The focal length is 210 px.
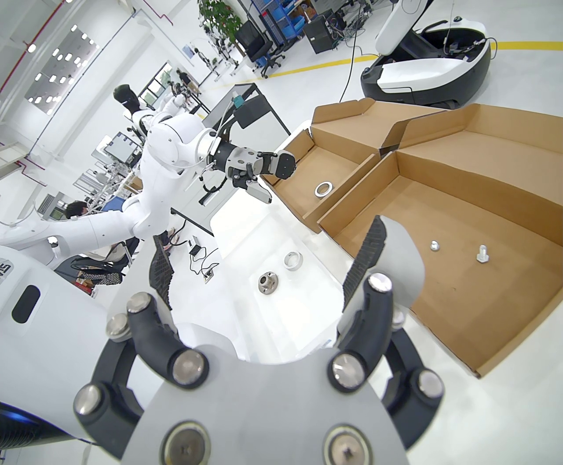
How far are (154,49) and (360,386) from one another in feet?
22.751

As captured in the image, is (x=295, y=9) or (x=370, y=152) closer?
(x=370, y=152)

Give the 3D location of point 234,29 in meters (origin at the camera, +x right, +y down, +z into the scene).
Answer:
(-0.669, -3.667, 3.752)

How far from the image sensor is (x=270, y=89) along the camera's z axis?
12.259 ft

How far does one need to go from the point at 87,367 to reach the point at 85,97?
692.9 cm

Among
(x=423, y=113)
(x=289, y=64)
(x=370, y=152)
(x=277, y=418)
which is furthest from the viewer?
(x=289, y=64)

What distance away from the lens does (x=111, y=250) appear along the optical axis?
2.281 meters

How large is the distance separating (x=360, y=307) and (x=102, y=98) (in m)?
7.069

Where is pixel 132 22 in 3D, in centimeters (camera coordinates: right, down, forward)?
(-315.4, -465.7, 443.8)

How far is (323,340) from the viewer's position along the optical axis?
374 millimetres

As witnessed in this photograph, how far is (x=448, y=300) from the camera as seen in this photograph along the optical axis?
0.951ft

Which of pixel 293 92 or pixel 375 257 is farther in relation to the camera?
pixel 293 92

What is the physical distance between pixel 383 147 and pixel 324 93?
97.98 inches

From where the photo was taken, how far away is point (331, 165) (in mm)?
608

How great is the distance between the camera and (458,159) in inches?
12.88

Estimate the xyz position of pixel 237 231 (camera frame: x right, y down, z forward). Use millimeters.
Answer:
(-119, 20, 730)

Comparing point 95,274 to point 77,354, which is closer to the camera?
point 77,354

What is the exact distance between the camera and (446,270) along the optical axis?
0.311 m

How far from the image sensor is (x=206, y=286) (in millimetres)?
1979

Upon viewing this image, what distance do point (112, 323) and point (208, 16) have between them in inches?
219.61

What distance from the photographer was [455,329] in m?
0.269

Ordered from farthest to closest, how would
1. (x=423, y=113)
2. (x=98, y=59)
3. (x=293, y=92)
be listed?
(x=98, y=59)
(x=293, y=92)
(x=423, y=113)

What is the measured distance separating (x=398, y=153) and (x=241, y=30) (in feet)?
15.343
